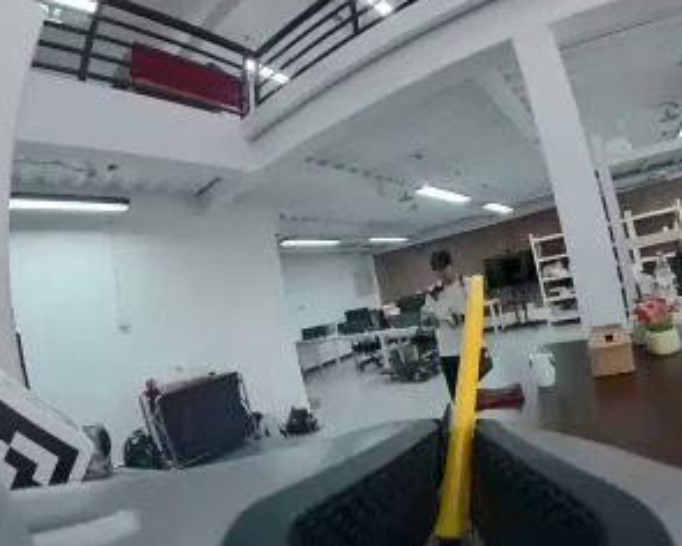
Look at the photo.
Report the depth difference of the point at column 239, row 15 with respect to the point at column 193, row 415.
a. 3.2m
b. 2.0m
b. 2.0m
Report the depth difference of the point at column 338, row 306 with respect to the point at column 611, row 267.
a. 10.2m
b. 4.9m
b. 4.9m
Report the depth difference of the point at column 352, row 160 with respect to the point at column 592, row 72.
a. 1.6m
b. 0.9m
a. 1.6m
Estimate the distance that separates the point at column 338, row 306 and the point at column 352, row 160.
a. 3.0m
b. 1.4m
a. 3.0m
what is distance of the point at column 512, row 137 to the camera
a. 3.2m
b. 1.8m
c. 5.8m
a. 3.2m
